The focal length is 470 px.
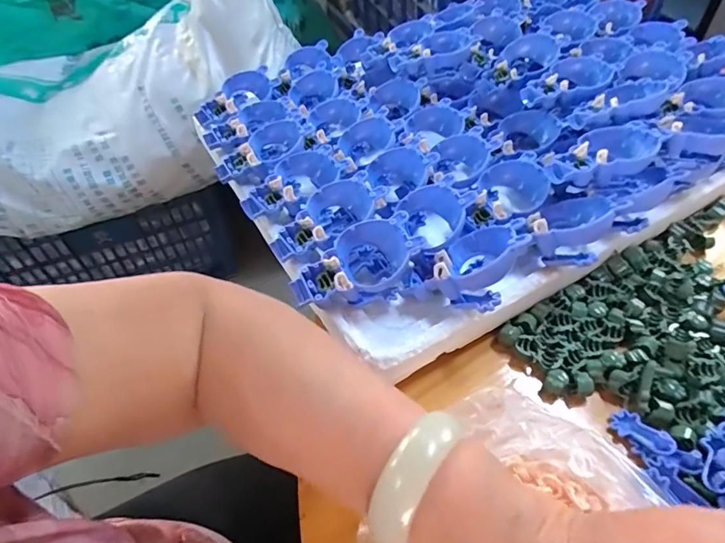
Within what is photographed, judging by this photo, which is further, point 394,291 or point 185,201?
point 185,201

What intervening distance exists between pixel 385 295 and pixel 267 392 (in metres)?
0.137

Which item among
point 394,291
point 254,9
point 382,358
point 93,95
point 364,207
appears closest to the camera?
point 382,358

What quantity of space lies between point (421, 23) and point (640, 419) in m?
0.491

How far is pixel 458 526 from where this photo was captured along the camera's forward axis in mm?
189

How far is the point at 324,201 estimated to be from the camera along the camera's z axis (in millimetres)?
408

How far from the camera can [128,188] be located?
926mm

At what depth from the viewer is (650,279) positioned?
39.7 centimetres

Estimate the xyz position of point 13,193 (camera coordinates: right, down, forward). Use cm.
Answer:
(-71.1, -16.1, 94.4)

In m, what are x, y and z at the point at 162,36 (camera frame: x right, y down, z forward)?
(-0.423, -0.499, 0.972)

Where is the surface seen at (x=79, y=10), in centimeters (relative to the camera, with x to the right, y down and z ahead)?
(-71.1, -65.7, 115.2)

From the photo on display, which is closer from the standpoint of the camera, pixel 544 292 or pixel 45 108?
pixel 544 292

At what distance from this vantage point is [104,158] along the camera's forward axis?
908mm

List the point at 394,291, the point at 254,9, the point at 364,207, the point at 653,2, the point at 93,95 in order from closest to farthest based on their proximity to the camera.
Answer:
the point at 394,291 < the point at 364,207 < the point at 254,9 < the point at 93,95 < the point at 653,2

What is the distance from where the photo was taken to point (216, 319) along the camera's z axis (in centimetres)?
26.1

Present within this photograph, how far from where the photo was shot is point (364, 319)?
355 mm

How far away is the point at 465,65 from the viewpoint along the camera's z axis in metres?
0.535

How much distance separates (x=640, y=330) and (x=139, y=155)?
2.912 feet

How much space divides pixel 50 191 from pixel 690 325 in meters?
1.048

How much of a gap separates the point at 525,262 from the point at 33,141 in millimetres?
1014

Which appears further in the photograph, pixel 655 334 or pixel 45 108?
pixel 45 108

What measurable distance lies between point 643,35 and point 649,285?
1.169ft

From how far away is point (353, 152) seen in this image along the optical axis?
19.19 inches
